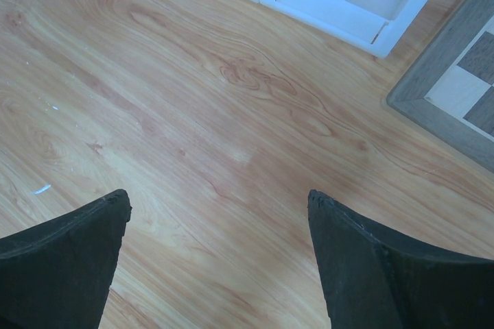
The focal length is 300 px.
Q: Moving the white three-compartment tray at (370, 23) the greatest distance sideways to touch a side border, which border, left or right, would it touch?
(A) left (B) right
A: (A)
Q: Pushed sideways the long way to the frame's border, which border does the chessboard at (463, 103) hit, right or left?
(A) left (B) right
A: (A)
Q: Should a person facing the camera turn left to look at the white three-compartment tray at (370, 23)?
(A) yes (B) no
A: (A)
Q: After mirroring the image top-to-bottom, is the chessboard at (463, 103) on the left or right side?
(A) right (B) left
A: (A)
